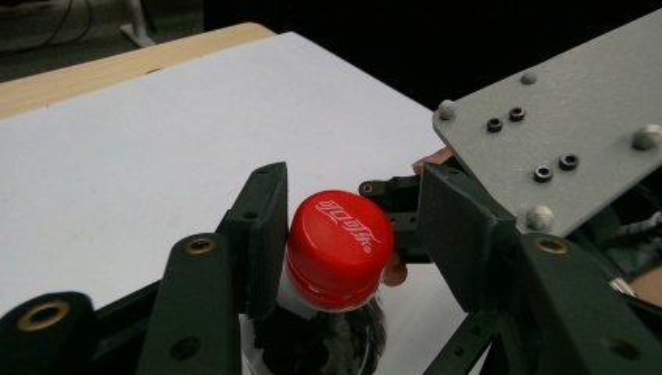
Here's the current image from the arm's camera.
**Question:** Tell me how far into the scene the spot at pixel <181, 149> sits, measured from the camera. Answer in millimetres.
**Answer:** About 368 millimetres

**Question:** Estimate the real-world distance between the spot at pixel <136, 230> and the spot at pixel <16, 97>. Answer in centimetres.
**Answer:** About 26.1 centimetres

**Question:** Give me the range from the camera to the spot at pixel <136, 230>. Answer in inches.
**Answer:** About 11.6 inches

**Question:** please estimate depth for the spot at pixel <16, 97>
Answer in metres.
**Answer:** About 0.392 metres

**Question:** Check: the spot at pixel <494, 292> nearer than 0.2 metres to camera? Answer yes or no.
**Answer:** Yes

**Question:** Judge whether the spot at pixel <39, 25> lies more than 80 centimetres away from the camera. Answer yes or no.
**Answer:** Yes

